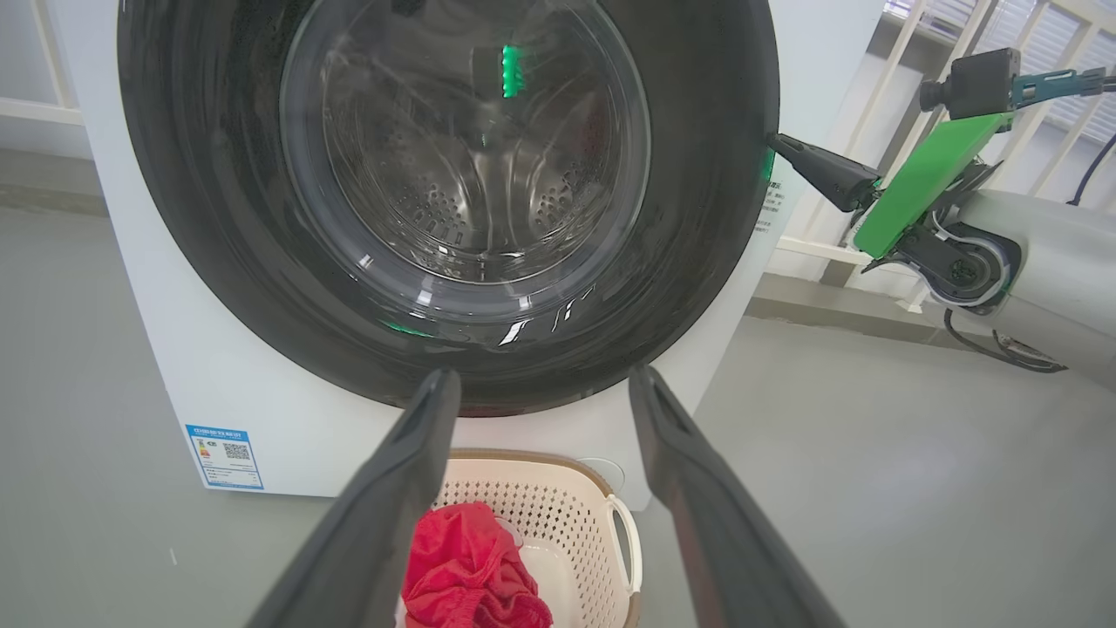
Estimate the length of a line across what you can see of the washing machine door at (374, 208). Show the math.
Physical span ≈ 44.4 cm
Opposite edges: (158, 208), (760, 208)
Apparent span = 760 − 158 = 602 px
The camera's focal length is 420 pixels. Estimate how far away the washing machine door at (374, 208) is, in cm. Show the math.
Distance from the camera = focal length × physical span ÷ apparent span = 420 × 44.4 ÷ 602 = 31.0 cm
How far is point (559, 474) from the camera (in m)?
0.501
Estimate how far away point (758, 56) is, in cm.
27.5
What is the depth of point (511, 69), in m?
0.315
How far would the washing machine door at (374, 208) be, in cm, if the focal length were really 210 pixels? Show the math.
Distance from the camera = focal length × physical span ÷ apparent span = 210 × 44.4 ÷ 602 = 15.5 cm
